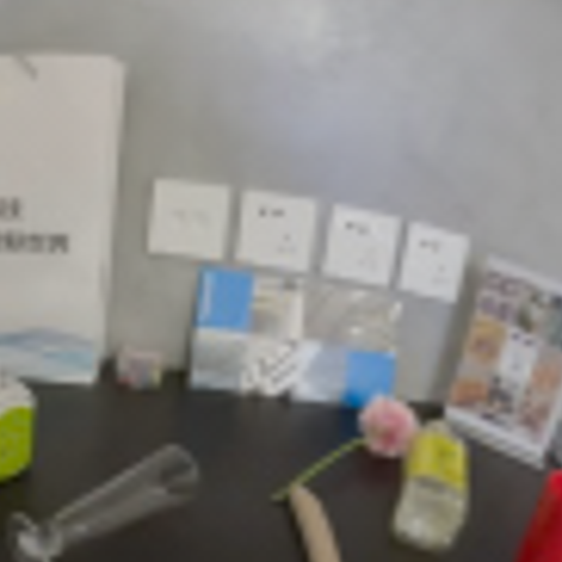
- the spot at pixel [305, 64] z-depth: 24 inches
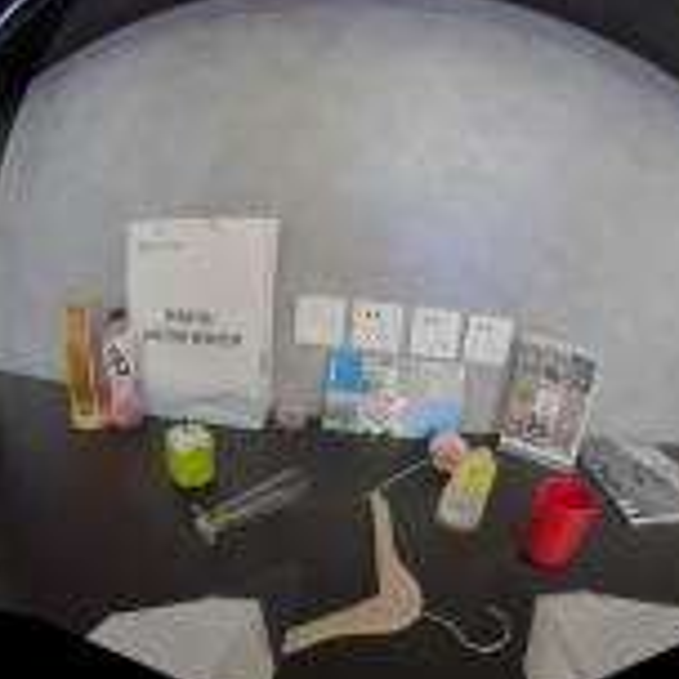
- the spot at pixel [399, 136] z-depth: 24 inches
